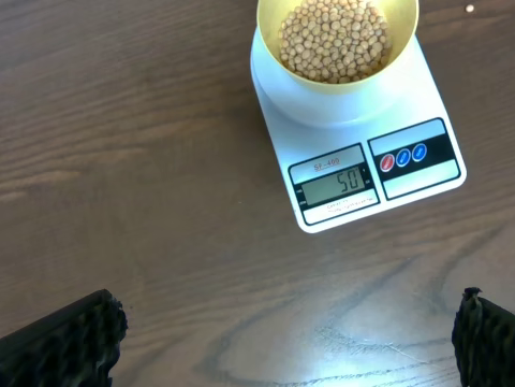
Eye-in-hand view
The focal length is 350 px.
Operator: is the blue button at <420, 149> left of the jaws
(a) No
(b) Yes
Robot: a
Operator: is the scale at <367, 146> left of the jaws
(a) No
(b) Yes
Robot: a
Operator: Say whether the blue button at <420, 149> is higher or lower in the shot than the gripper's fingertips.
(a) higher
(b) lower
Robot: a
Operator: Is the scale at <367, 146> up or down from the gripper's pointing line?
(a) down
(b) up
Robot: a
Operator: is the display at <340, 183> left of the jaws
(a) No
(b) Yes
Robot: a
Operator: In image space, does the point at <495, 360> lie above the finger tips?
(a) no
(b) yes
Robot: a
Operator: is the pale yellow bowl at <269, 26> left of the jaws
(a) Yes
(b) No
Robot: a
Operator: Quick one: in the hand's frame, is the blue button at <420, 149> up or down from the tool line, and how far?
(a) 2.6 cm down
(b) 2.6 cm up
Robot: a
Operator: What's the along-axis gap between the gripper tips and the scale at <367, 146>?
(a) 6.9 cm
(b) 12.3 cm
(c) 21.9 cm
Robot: c
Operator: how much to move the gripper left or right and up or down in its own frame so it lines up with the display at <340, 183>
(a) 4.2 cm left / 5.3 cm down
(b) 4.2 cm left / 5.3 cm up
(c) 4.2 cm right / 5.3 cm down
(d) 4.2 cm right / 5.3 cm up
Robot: c
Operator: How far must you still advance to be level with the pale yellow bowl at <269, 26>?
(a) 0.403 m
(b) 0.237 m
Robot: b
